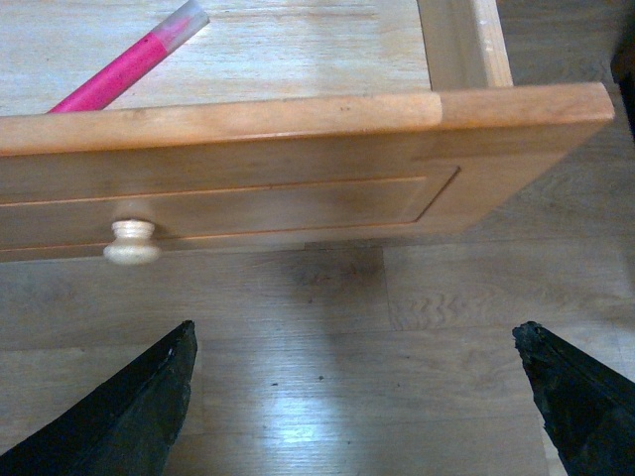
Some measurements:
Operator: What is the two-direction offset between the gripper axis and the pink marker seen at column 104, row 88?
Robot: left: 13.7 centimetres, up: 3.2 centimetres
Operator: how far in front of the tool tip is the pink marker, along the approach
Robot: 17.5 centimetres
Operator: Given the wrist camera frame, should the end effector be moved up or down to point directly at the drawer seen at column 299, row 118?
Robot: up
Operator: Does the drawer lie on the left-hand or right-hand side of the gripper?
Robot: left
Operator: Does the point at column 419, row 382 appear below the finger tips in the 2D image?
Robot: yes
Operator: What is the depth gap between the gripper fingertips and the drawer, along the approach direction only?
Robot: 5.0 centimetres
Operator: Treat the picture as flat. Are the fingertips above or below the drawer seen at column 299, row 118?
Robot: below
